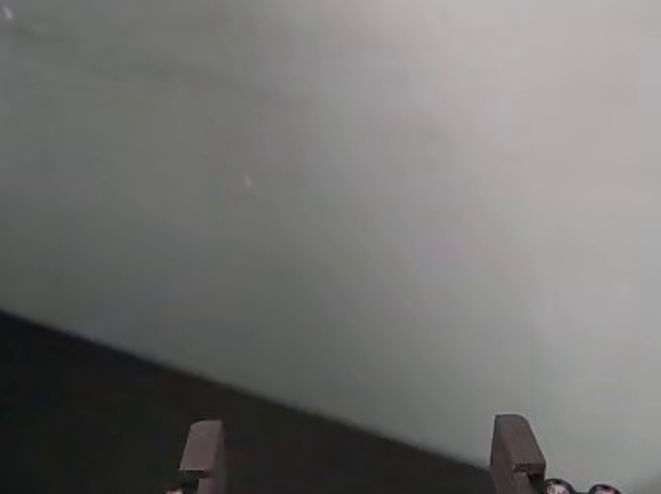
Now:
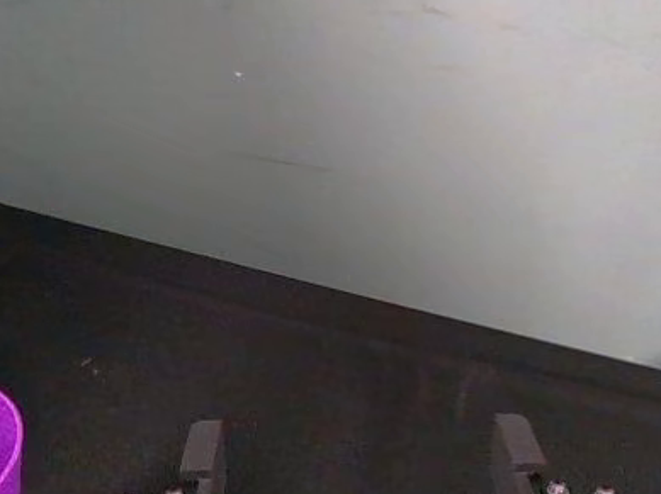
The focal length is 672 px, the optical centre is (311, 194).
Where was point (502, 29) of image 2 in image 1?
[503, 153]
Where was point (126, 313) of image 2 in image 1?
[133, 442]
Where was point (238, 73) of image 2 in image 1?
[249, 181]
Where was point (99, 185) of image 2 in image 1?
[108, 280]
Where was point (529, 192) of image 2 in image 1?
[529, 308]
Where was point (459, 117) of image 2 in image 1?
[461, 233]
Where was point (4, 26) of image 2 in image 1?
[27, 125]
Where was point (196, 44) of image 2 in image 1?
[210, 152]
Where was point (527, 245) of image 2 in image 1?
[527, 359]
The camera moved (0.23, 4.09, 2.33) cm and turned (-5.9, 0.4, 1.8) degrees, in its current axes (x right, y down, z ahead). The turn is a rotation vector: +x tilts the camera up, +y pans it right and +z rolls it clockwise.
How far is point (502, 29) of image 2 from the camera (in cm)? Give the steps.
Match in image 1: (503, 153)
Lens distortion: small
With the camera's turn undone = (503, 153) rotated by (5.9, -0.4, -1.8) degrees = (498, 77)
Disparity in y = 77 − 29 = 48 px
Pixels from centre = 77 − 194 = -117 px
Depth = (focal length × move down − pixels from centre × move ahead) / disparity = (672 × 4.09 − (-117) × 2.33) / 48 = (2748.48 − (-272.61)) / 48 = 3021.09 / 48 = 62.9 cm
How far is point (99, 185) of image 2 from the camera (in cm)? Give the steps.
Match in image 1: (108, 280)
Lens distortion: small
With the camera's turn undone = (108, 280) rotated by (5.9, -0.4, -1.8) degrees = (106, 217)
Disparity in y = 217 − 185 = 32 px
Pixels from centre = 217 − 194 = 23 px
Depth = (focal length × move down − pixels from centre × move ahead) / disparity = (672 × 4.09 − 23 × 2.33) / 32 = (2748.48 − 53.59) / 32 = 2694.89 / 32 = 84.2 cm
